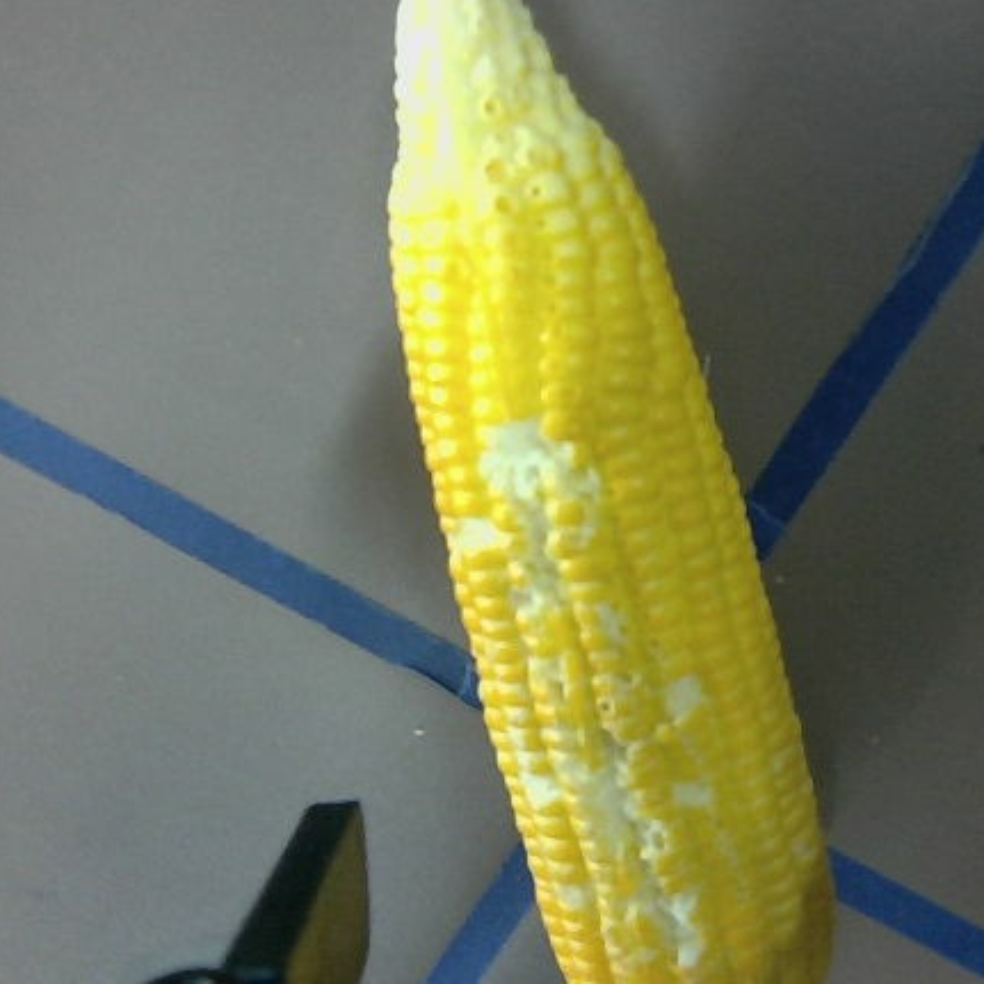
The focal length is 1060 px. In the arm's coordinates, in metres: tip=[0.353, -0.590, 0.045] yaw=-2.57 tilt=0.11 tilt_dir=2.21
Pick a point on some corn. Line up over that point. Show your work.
Corn: pixel (633, 688)
Going straight down, the gripper lands at: (677, 803)
Gap right in the image ~ -0.006 m
Gap up in the image ~ 0.020 m
Image right, in the arm's axes = (cos(yaw), sin(yaw)) = (cos(-2.57), sin(-2.57)) = (-0.841, -0.541)
Image up, in the arm's axes = (-sin(yaw), cos(yaw)) = (0.541, -0.841)
Move = gap right * image right + gap up * image up = -0.006 * (-0.841, -0.541) + 0.020 * (0.541, -0.841) = (0.016, -0.014) m
Goal = tip + move = (0.353, -0.590) + (0.016, -0.014) = (0.369, -0.604) m
Length of the move = sqrt(0.016**2 + (-0.014)**2) = 0.021 m
Already lined up (within 0.02 m)? 0.021 >= 0.02, so no
